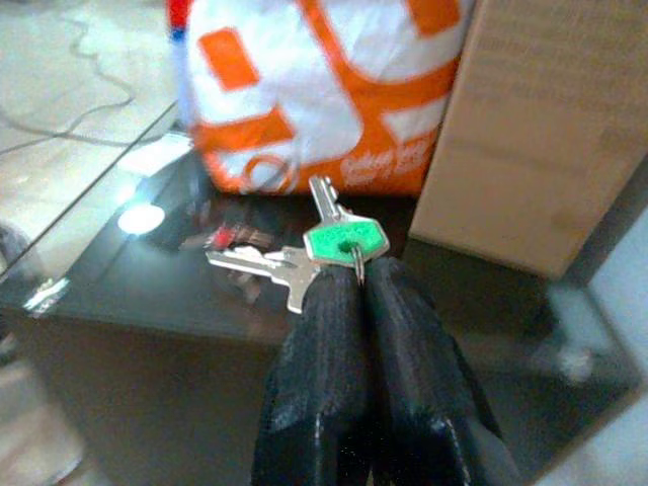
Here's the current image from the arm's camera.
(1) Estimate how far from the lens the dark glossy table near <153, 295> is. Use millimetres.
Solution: 358mm
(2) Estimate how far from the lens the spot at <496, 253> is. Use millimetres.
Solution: 425mm
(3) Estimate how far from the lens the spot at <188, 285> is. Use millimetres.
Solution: 370mm
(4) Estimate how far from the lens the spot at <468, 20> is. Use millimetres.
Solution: 374mm
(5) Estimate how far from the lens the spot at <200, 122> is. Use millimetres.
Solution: 429mm
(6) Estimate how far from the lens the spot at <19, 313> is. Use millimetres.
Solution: 331mm
